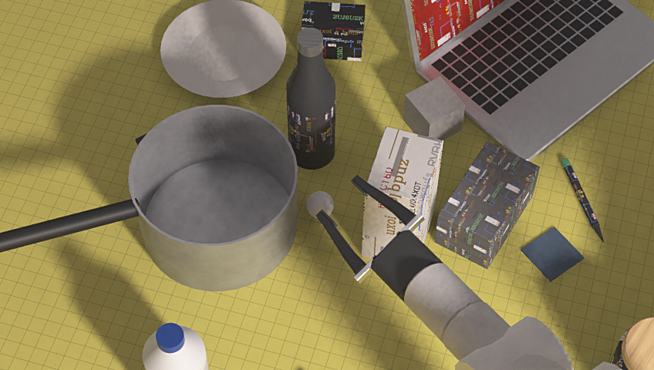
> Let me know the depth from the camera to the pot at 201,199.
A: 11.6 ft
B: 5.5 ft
B
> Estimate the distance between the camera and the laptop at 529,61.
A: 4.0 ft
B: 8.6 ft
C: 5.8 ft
C
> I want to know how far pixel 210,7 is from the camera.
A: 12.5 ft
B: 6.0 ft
B
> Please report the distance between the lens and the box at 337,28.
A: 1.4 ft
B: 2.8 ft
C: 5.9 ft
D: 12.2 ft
C
